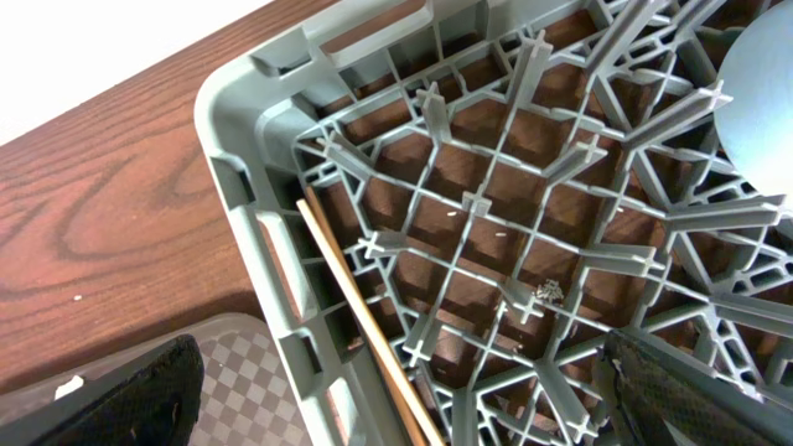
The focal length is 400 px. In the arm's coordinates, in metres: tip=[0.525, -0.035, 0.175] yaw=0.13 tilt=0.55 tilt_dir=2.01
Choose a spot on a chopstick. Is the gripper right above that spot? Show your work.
Chopstick: pixel (409, 404)
Where the gripper would land: (440, 300)
Error right in the picture: about -0.016 m
Error up in the picture: about -0.056 m
Picture right, in the arm's axes = (cos(yaw), sin(yaw)) = (cos(0.13), sin(0.13)) = (0.992, 0.130)
Picture up, in the arm's axes = (-sin(yaw), cos(yaw)) = (-0.130, 0.992)
Move = error right * picture right + error up * picture up = -0.016 * (0.992, 0.130) + (-0.056) * (-0.130, 0.992) = (-0.009, -0.058) m
Goal = tip + move = (0.525, -0.035) + (-0.009, -0.058) = (0.516, -0.093) m
Distance to move = sqrt((-0.009)^2 + (-0.058)^2) = 0.059 m
Lined up (within 0.02 m)? 0.059 >= 0.02, so no
